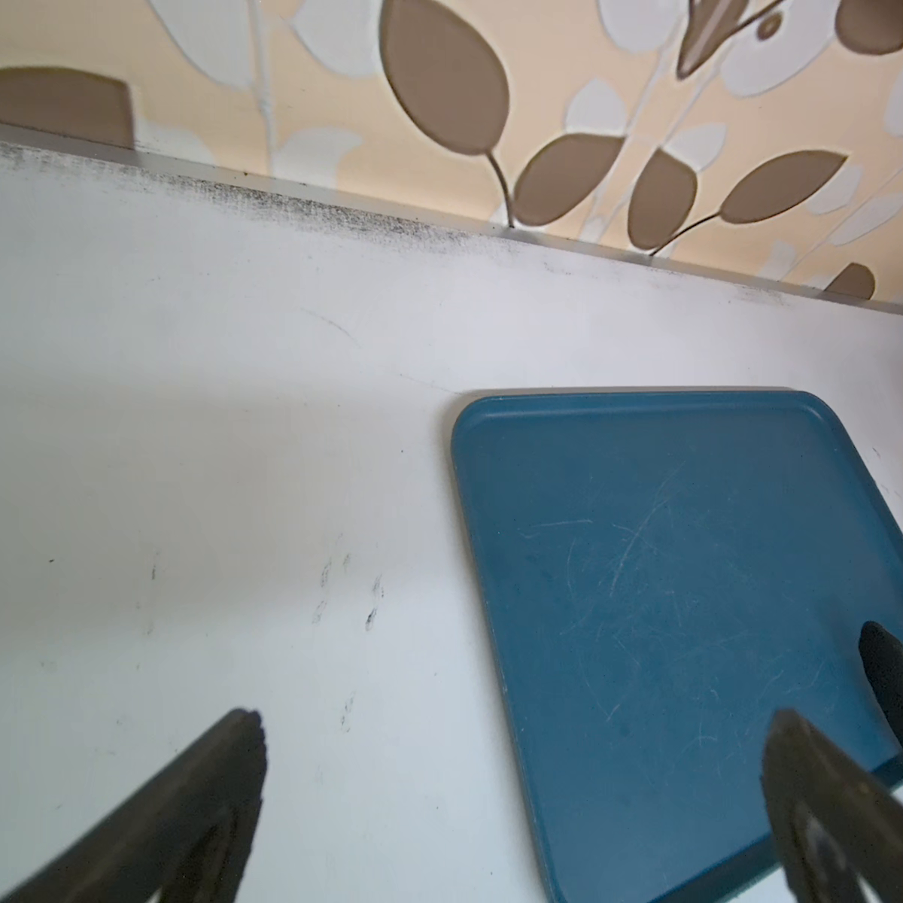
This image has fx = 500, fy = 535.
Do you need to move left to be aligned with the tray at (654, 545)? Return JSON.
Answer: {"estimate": false}
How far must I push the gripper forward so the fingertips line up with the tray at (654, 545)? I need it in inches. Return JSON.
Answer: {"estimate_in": 8}
